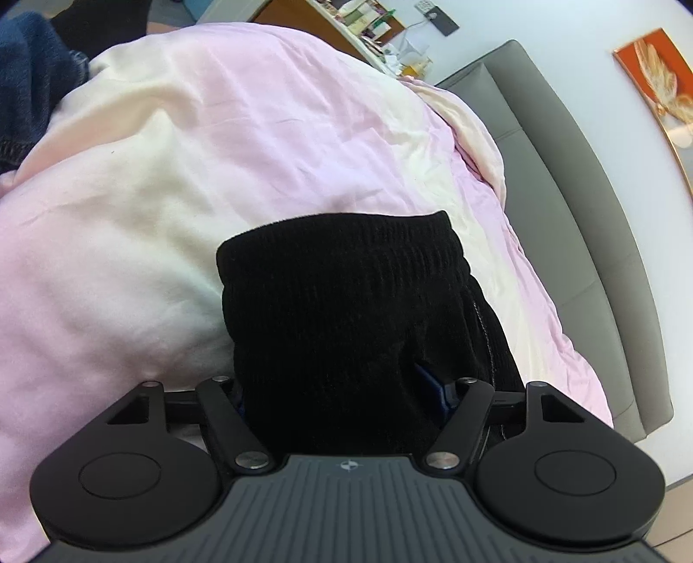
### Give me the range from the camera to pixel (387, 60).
Its depth is about 1113 mm.

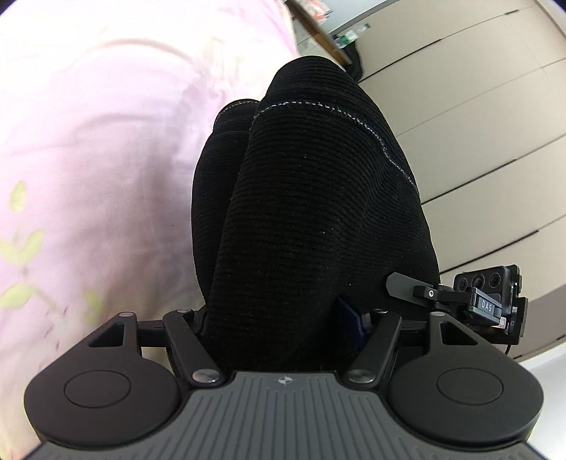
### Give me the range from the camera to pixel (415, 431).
Its depth is about 39 mm.

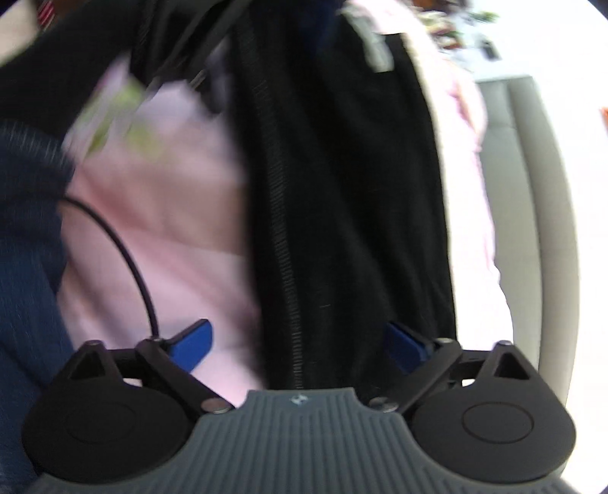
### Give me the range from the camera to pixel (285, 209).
Its depth is about 155 mm.

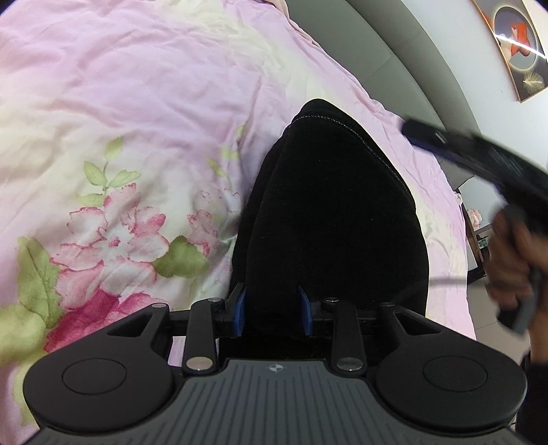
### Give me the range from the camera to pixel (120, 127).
Its depth is about 175 mm.

